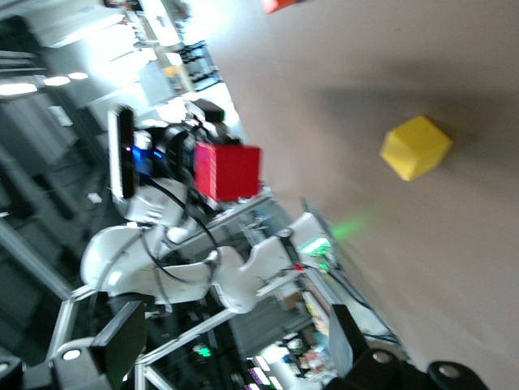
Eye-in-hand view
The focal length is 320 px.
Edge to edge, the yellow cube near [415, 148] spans 7.0cm.
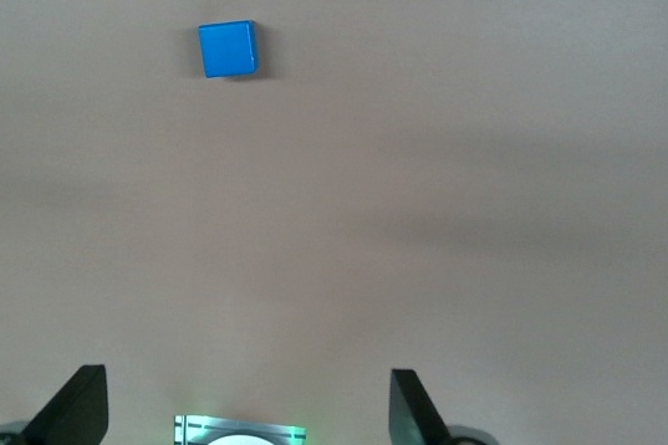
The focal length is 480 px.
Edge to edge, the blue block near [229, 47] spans 5.6cm.
